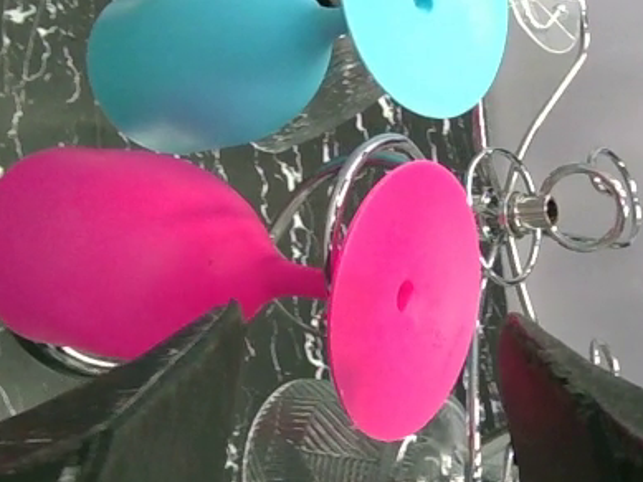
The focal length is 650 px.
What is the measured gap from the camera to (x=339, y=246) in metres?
0.149

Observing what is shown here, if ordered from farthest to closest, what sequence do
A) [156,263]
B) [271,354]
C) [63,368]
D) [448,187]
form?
[271,354]
[63,368]
[156,263]
[448,187]

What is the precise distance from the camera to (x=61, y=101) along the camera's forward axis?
467mm

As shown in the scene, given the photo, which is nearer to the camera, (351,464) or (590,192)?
(351,464)

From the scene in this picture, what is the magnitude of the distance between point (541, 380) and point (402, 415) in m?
0.082

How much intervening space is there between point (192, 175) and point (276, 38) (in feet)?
0.192

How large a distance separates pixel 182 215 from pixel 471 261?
9.3 cm

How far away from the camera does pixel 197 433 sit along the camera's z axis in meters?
0.106

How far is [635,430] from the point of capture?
0.074m

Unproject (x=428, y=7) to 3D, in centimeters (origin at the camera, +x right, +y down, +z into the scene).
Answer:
(3.3, -7.2, 19.6)

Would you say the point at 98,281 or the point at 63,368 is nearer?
the point at 98,281

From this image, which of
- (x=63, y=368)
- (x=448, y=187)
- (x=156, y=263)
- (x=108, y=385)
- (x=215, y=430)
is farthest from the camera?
(x=63, y=368)

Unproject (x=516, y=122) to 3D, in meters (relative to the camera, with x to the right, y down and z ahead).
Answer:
(0.289, -0.174, 0.934)

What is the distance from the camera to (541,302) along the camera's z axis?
909 mm

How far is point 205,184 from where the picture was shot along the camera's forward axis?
23.0 cm

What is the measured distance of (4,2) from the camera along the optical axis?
446 mm

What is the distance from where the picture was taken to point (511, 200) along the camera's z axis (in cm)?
24.9

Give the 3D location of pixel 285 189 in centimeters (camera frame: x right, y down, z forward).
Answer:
(-3.3, -4.9, 61.5)

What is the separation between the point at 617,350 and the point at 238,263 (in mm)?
765

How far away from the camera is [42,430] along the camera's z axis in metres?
0.079

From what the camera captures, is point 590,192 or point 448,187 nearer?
point 448,187

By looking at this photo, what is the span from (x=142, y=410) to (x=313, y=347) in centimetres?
53.8

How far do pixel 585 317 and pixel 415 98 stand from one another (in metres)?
0.770
